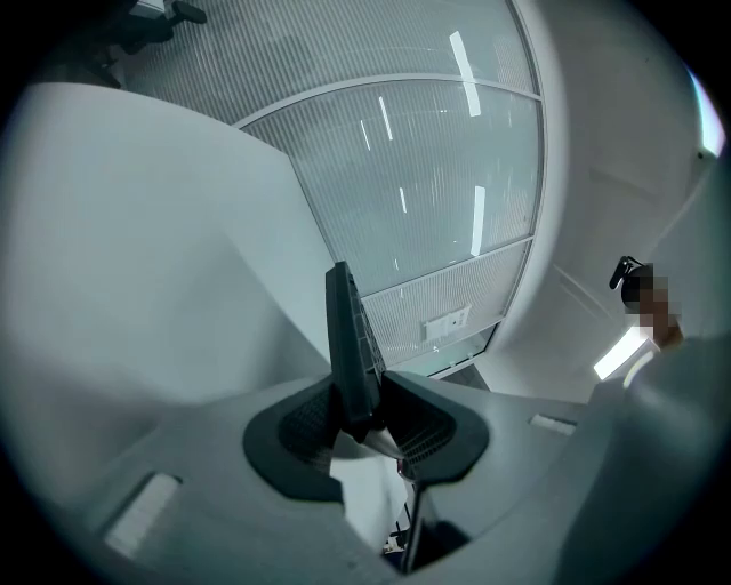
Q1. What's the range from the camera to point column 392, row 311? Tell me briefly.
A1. Its depth is about 4.1 feet.

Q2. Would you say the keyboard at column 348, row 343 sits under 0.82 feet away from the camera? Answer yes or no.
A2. Yes.

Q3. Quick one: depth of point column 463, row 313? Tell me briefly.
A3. 4.9 feet.

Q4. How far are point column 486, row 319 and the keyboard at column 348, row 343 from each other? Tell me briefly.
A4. approx 6.8 feet

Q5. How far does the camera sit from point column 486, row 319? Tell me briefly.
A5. About 5.5 feet from the camera.

